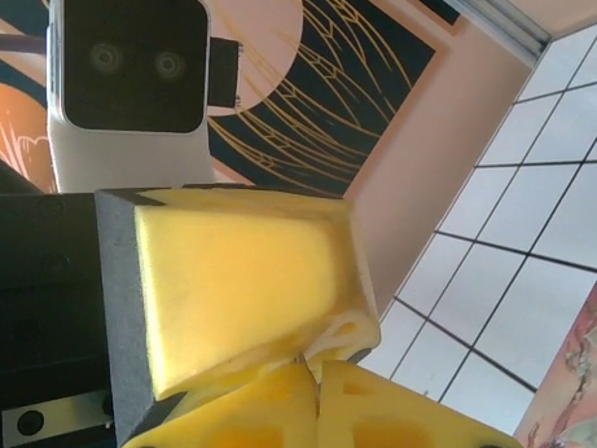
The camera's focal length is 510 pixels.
the spot at (342, 87) z distance from camera	0.72 m
the spot at (569, 148) / the spot at (474, 304) distance	0.18 m
camera-to-spot at (563, 350) distance	0.25 m
camera depth of the spot at (310, 187)	0.72 m
true distance the spot at (563, 350) to the spot at (310, 187)	0.50 m
spatial distance the spot at (9, 168) to the spot at (417, 427)	0.20 m
the spot at (9, 168) camera depth	0.21 m
camera range to the spot at (569, 148)	0.50 m
